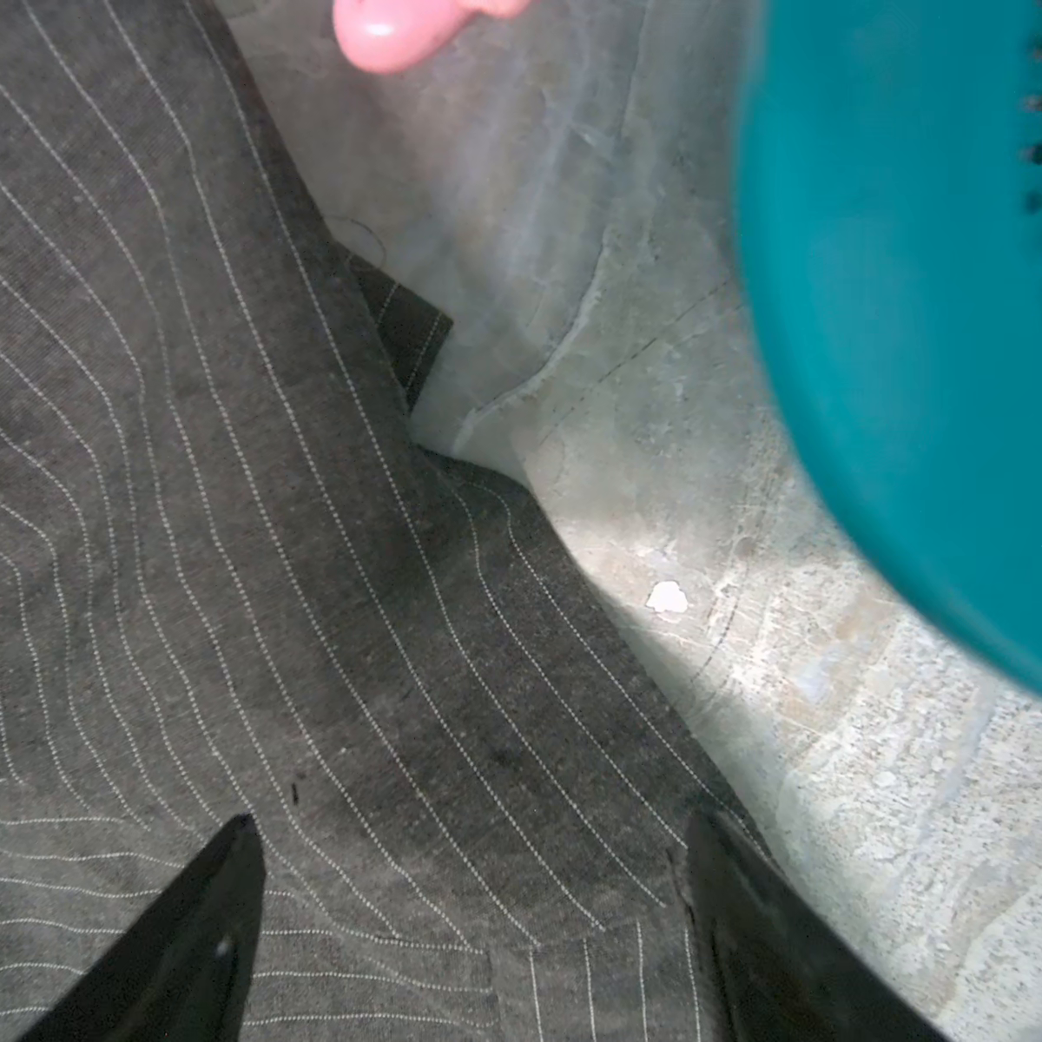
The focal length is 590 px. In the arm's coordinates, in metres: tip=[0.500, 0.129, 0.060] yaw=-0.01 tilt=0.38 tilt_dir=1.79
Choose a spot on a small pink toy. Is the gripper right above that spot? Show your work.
Small pink toy: at (390, 31)
Going straight down, the gripper lands at: (477, 727)
Gap right in the picture ~ -0.015 m
Gap up in the picture ~ 0.130 m
Picture right, in the arm's axes = (cos(yaw), sin(yaw)) = (cos(-0.01), sin(-0.01)) = (1.000, -0.010)
Picture up, in the arm's axes = (-sin(yaw), cos(yaw)) = (0.010, 1.000)
Move = gap right * picture right + gap up * picture up = -0.015 * (1.000, -0.010) + 0.130 * (0.010, 1.000) = (-0.014, 0.130) m
Goal = tip + move = (0.500, 0.129) + (-0.014, 0.130) = (0.486, 0.259) m
Length of the move = sqrt((-0.014)**2 + 0.130**2) = 0.131 m
Lined up (within 0.02 m)? 0.131 >= 0.02, so no
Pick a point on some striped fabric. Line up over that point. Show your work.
Striped fabric: at (155, 541)
Going straight down, the gripper lands at: (477, 727)
Gap right in the picture ~ -0.071 m
Gap up in the picture ~ 0.040 m
Picture right, in the arm's axes = (cos(yaw), sin(yaw)) = (cos(-0.01), sin(-0.01)) = (1.000, -0.010)
Picture up, in the arm's axes = (-sin(yaw), cos(yaw)) = (0.010, 1.000)
Move = gap right * picture right + gap up * picture up = -0.071 * (1.000, -0.010) + 0.040 * (0.010, 1.000) = (-0.071, 0.041) m
Goal = tip + move = (0.500, 0.129) + (-0.071, 0.041) = (0.429, 0.170) m
Length of the move = sqrt((-0.071)**2 + 0.041**2) = 0.082 m
Already lined up (within 0.02 m)? 0.082 >= 0.02, so no
